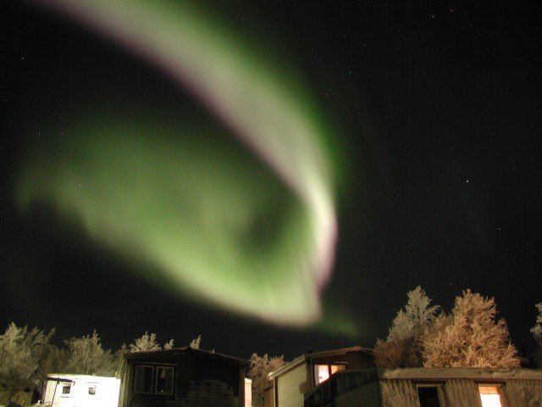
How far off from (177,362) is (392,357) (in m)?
25.8

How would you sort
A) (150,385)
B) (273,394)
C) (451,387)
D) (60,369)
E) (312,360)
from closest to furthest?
(451,387), (150,385), (312,360), (273,394), (60,369)

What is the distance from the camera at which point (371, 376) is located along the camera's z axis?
1941 cm

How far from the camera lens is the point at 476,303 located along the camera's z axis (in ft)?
139

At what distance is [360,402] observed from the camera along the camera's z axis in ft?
66.1

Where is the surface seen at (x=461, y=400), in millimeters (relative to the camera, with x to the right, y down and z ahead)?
(8236, 8529, 18906)

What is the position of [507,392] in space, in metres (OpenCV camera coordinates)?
(10.65, 8.48, 19.64)

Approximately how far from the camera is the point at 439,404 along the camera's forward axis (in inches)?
747

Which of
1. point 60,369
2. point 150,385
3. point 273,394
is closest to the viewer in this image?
point 150,385

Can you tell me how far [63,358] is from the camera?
246ft

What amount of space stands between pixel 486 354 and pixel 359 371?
24.9 metres

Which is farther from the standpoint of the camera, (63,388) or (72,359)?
(72,359)

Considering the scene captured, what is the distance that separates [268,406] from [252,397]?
21.9m

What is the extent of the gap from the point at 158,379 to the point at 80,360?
51289mm

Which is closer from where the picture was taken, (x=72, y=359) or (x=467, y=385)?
(x=467, y=385)

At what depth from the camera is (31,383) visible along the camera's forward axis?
5806 cm

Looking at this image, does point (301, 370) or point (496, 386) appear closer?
point (496, 386)

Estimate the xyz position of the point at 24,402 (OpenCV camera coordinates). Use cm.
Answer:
(-3086, 2483, 5456)

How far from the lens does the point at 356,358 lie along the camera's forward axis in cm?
3562

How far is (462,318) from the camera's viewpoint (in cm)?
4197

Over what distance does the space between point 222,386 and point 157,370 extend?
4624 mm

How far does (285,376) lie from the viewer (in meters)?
37.9

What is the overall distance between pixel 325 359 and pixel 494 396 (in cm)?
1624
